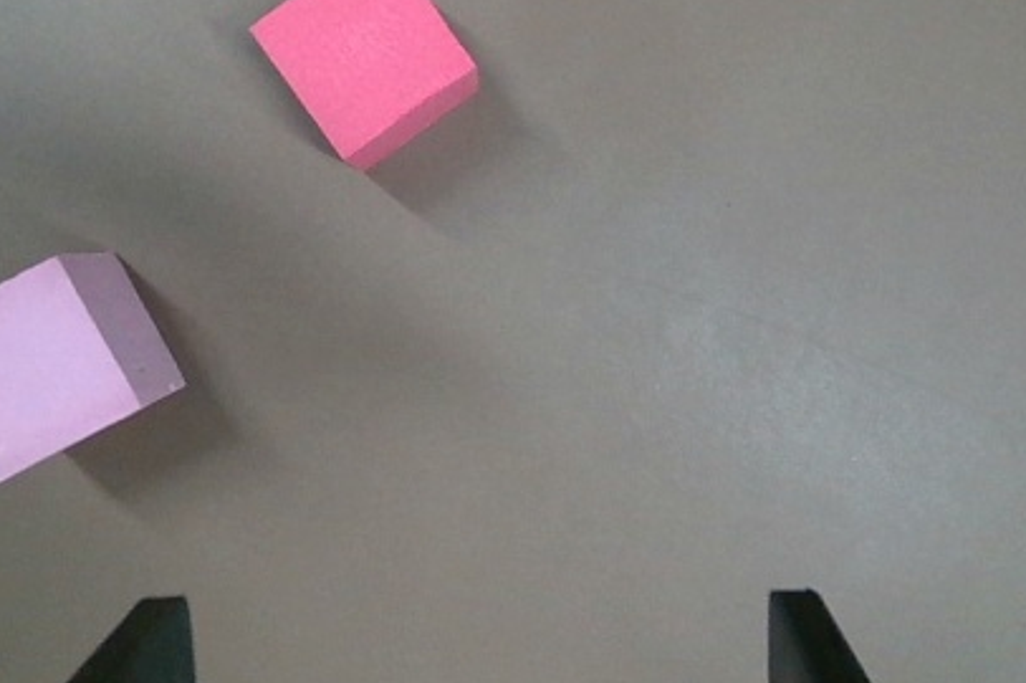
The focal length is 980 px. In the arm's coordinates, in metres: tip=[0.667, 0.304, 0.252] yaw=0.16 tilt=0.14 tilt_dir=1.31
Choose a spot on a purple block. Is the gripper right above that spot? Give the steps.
Purple block: pixel (49, 355)
Going straight down, the gripper lands at: (482, 399)
Offset right in the image ≈ -0.155 m
Offset up in the image ≈ 0.027 m
Image right, in the arm's axes = (cos(yaw), sin(yaw)) = (cos(0.16), sin(0.16)) = (0.987, 0.159)
Image up, in the arm's axes = (-sin(yaw), cos(yaw)) = (-0.159, 0.987)
Move = offset right · image right + offset up · image up = -0.155 · (0.987, 0.159) + 0.027 · (-0.159, 0.987) = (-0.157, 0.002) m
Goal = tip + move = (0.667, 0.304) + (-0.157, 0.002) = (0.510, 0.306) m
Distance to move = √((-0.157)² + 0.002²) = 0.157 m
Lined up (within 0.02 m)? 0.157 ≥ 0.02, so no
